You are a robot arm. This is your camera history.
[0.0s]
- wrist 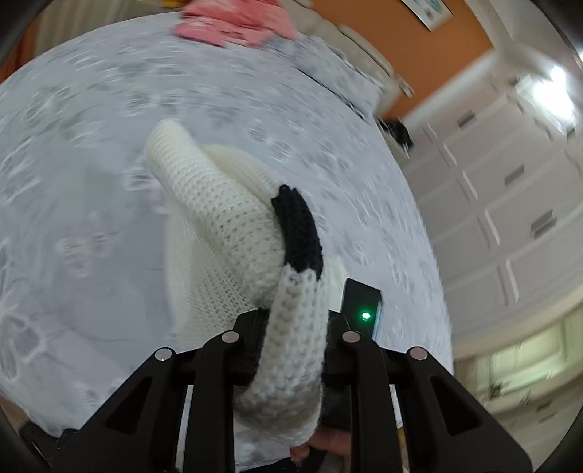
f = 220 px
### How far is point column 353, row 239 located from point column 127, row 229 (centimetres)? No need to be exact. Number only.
44

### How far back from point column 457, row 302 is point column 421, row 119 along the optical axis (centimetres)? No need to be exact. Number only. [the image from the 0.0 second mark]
73

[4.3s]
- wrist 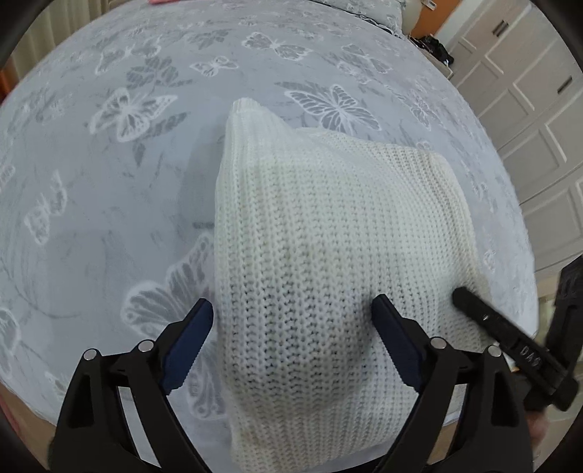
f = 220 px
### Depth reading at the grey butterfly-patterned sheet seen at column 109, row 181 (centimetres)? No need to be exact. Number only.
15

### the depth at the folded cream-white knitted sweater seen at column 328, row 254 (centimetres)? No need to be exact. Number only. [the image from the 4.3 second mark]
12

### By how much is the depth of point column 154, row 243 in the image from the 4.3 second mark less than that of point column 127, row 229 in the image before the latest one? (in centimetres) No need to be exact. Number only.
6

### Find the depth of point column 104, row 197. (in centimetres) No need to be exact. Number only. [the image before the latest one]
20

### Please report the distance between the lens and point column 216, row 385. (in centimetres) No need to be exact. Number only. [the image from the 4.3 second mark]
13

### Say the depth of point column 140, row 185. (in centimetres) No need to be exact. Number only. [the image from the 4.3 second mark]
16

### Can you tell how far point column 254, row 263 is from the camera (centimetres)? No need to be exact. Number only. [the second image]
12

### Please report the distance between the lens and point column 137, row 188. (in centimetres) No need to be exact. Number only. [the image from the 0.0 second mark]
25

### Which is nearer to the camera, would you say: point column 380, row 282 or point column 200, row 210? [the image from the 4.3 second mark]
point column 380, row 282

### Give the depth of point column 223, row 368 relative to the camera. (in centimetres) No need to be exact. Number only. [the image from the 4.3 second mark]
10

